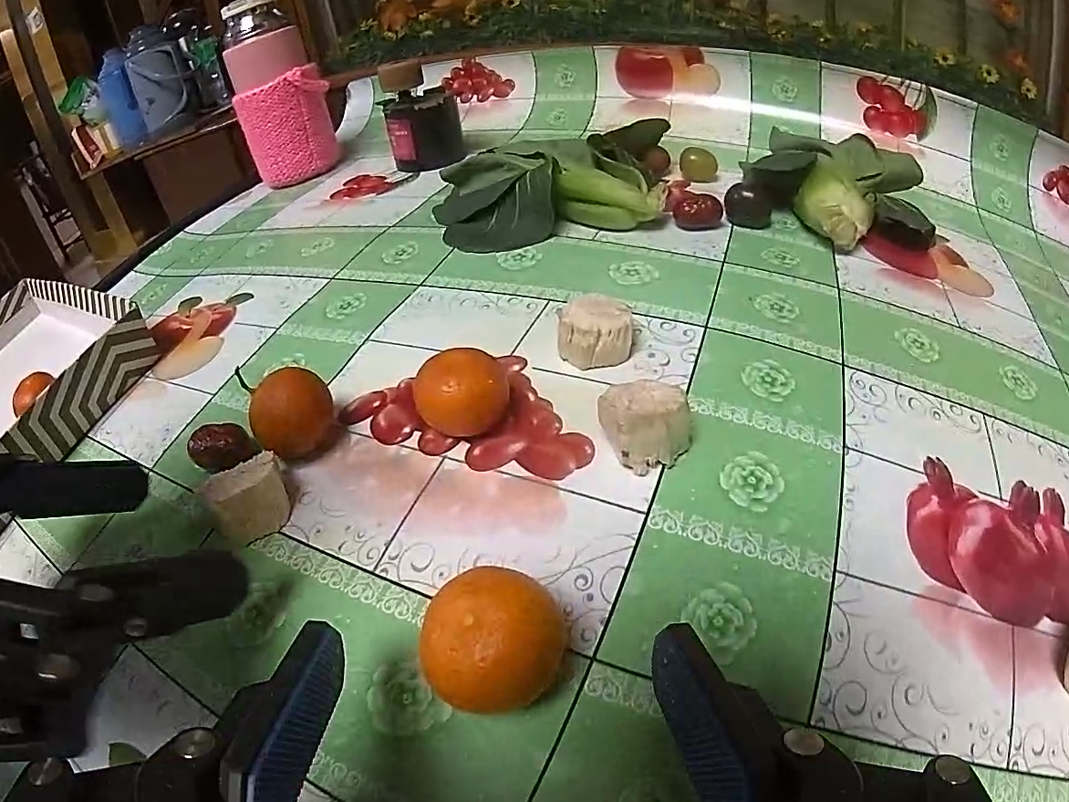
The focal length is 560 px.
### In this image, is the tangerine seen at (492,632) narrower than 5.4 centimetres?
yes

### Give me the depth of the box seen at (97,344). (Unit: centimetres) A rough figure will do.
Roughly 23 centimetres from the viewpoint.

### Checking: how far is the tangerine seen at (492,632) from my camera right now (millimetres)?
It's about 113 millimetres away.

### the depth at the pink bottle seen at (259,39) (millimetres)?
The depth is 320 millimetres.

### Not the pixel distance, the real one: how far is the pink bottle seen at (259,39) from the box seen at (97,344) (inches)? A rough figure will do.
Approximately 12 inches.

